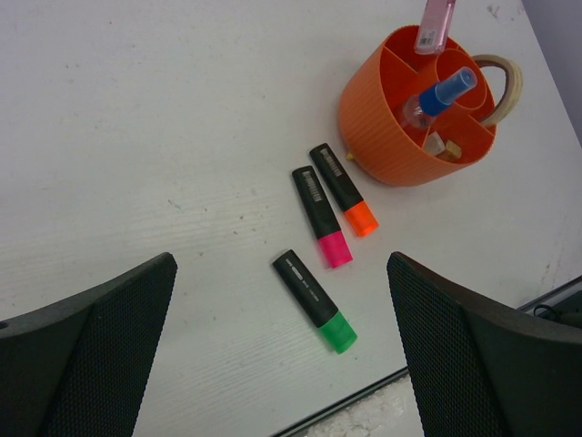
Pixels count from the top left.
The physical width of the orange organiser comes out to 16cm.
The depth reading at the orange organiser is 34cm.
